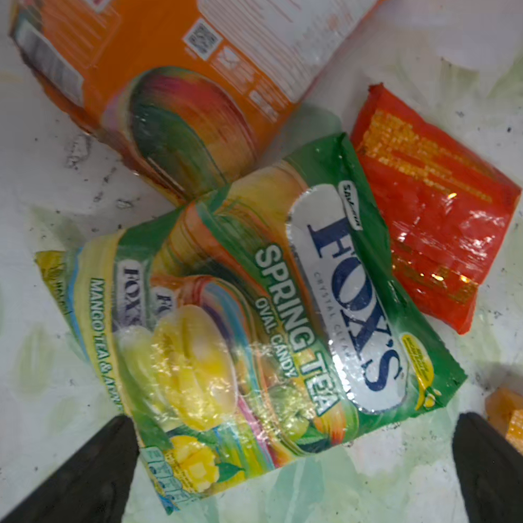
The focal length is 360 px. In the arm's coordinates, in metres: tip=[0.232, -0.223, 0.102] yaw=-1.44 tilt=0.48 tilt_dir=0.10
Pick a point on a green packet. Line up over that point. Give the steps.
Green packet: at (259, 342)
Spot straight below the gripper: (292, 363)
Error right in the picture ≈ -0.014 m
Error up in the picture ≈ 0.009 m
Picture right, in the arm's axes = (cos(yaw), sin(yaw)) = (cos(-1.44), sin(-1.44)) = (0.130, -0.991)
Picture up, in the arm's axes = (-sin(yaw), cos(yaw)) = (0.991, 0.130)
Move = error right × picture right + error up × picture up = -0.014 × (0.130, -0.991) + 0.009 × (0.991, 0.130) = (0.007, 0.015) m
Goal = tip + move = (0.232, -0.223) + (0.007, 0.015) = (0.239, -0.208) m
Length of the move = √(0.007² + 0.015²) = 0.017 m
Lined up before the move (within 0.02 m)? 0.017 < 0.02, so yes
